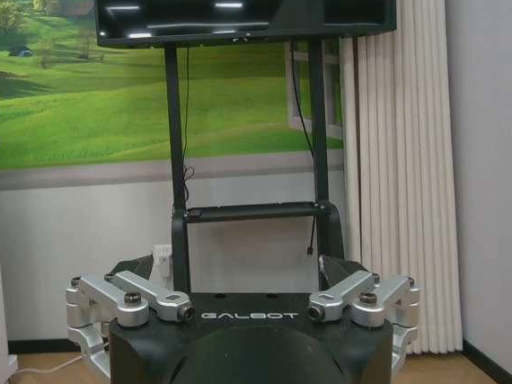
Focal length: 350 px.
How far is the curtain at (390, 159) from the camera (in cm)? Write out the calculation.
Actual size ≈ 36.6 cm
Endpoints: (344, 162), (451, 156)
Size in the image = √((451 − 344)² + (162 − 156)²) = 107 px
Depth = focal length × actual size ÷ size in the image = 350 × 36.6 ÷ 107 = 119.7 cm
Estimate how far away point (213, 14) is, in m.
1.100
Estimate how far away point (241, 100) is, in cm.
135.6
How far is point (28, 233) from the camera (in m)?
1.418
